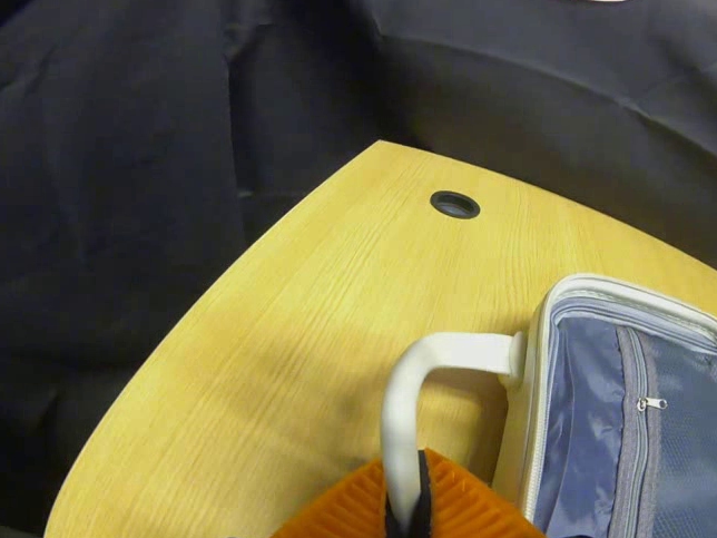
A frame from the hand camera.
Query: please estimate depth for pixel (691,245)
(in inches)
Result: about 13.2 in
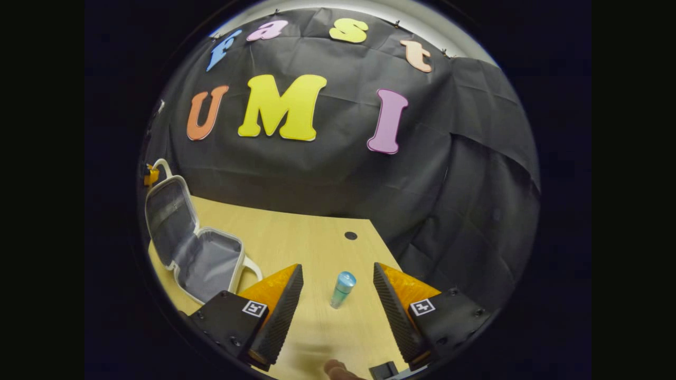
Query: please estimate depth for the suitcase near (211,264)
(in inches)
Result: about 14.9 in
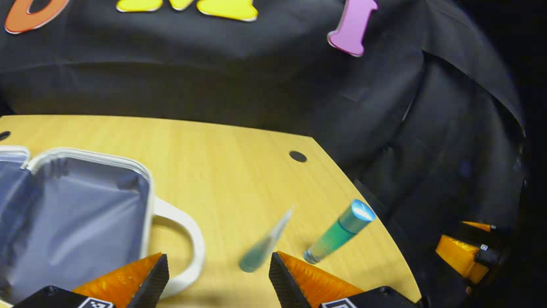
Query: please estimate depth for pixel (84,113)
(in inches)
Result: about 14.2 in
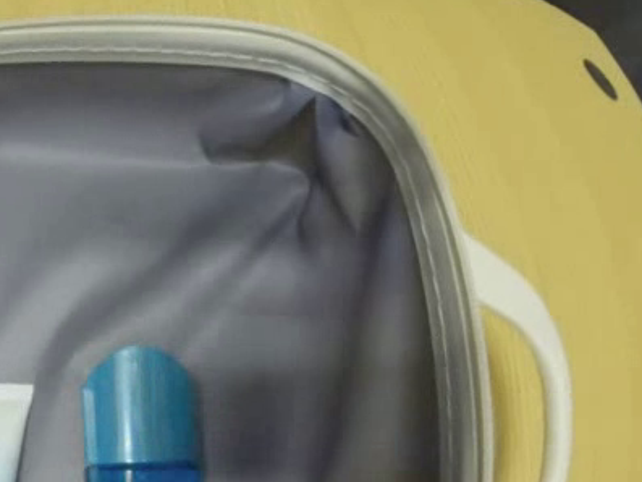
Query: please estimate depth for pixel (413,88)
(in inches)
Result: about 14.1 in
